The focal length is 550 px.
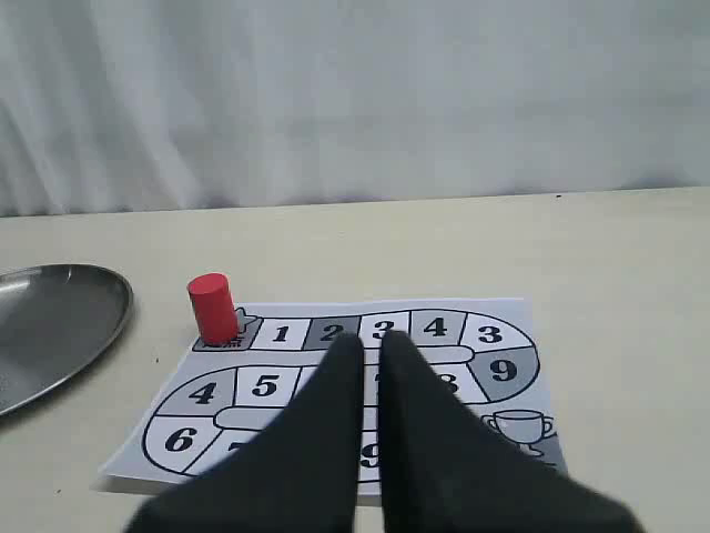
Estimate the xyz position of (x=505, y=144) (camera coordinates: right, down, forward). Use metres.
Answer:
(0.190, -0.124, 0.688)

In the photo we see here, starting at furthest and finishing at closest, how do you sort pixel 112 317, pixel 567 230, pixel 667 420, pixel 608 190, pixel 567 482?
pixel 608 190, pixel 567 230, pixel 112 317, pixel 667 420, pixel 567 482

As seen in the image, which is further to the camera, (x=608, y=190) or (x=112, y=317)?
(x=608, y=190)

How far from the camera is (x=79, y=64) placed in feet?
2.258

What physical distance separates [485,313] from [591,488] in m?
0.182

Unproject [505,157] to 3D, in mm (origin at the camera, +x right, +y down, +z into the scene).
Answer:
(193, -110, 696)

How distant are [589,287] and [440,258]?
14.7cm

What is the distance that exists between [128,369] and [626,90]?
607 millimetres

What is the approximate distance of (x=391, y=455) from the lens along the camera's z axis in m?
0.095

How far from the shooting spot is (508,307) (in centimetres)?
49.0

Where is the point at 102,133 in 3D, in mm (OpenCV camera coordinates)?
(-335, -147, 736)

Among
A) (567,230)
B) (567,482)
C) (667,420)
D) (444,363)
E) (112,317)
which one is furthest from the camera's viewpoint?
(567,230)

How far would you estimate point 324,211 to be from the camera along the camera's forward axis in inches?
28.43

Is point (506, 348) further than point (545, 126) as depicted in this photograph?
No

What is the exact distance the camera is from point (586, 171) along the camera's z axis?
2.272 ft

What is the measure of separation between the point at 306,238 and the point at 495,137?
10.52 inches

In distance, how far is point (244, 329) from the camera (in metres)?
0.499

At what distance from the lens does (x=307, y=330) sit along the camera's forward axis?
1.600 ft

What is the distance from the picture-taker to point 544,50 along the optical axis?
629 mm

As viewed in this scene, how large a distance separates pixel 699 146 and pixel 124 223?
0.737 meters

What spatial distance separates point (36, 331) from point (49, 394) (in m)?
0.111

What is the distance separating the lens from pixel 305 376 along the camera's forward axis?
1.420 ft

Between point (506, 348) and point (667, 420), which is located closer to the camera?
point (667, 420)
